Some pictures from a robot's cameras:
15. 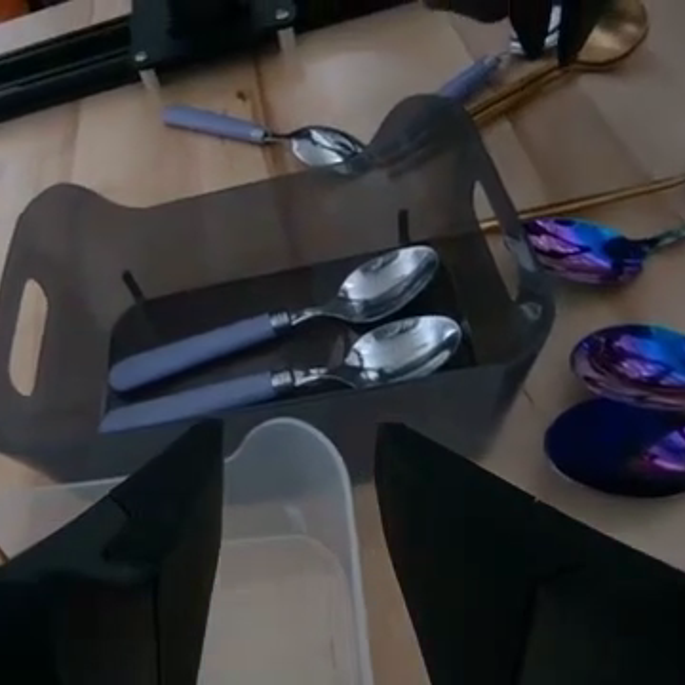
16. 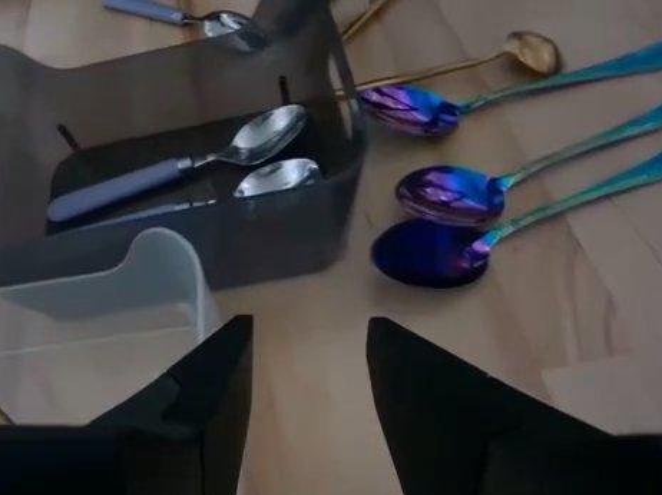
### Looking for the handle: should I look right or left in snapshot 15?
left

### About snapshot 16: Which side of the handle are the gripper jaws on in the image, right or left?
left

